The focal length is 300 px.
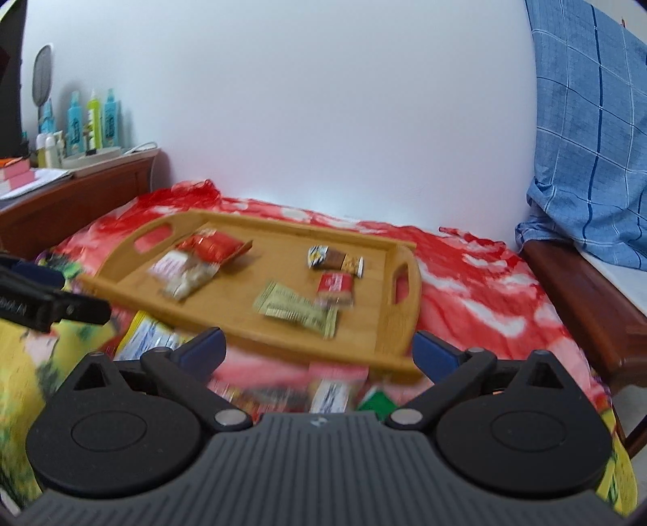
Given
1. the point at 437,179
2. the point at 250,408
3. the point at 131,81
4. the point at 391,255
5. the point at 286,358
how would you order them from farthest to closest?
the point at 131,81 > the point at 437,179 > the point at 391,255 > the point at 286,358 > the point at 250,408

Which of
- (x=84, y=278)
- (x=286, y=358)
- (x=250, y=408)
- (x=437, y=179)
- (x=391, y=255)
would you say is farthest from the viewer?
(x=437, y=179)

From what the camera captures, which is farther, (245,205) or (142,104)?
(142,104)

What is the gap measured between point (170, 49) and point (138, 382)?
89.8 cm

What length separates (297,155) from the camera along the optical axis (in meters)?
0.671

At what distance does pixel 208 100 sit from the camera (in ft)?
2.174

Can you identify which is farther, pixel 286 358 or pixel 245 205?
pixel 245 205

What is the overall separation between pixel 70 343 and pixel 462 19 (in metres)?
0.846

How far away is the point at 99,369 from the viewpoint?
6.6cm

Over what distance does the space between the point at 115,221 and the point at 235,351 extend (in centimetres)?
51.2

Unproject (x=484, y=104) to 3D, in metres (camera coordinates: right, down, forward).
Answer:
(0.351, -0.325, 0.513)

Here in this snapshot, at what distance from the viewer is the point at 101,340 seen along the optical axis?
0.762 feet

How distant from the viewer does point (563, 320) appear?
0.331 m

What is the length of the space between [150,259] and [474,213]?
0.641 m

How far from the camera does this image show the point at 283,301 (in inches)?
10.99

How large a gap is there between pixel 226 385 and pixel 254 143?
61.3 centimetres

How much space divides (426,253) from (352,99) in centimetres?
36.9

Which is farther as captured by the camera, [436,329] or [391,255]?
[391,255]

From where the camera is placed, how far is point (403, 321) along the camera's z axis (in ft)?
0.843

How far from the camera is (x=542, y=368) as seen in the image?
0.068 metres

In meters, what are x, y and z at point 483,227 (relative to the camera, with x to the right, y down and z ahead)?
(0.376, -0.070, 0.622)

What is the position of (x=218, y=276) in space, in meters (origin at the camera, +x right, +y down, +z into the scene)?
(-0.117, 0.023, 0.337)

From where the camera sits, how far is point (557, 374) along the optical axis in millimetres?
61
